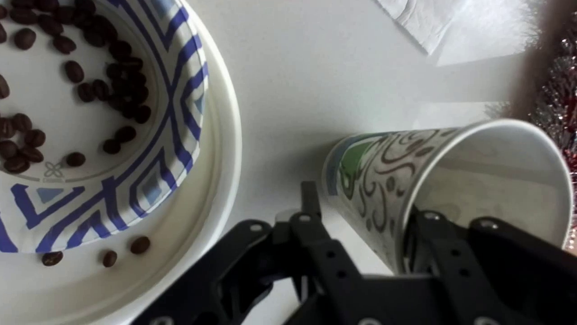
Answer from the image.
**distance from the patterned paper bowl at 180,90 to the point at 411,226? Answer in meters. Leave out the unit.**
0.124

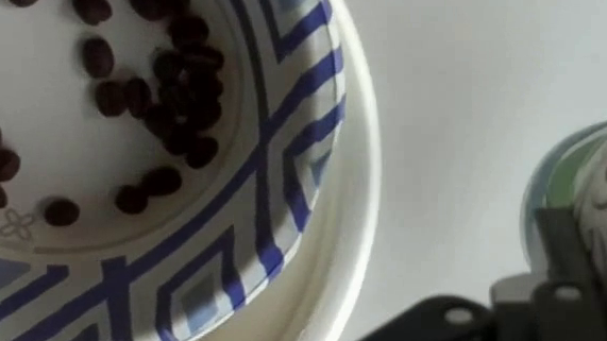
**distance from the point at 50,19 to the point at 155,259? Answer in meters. Leave out the unit.**
0.074

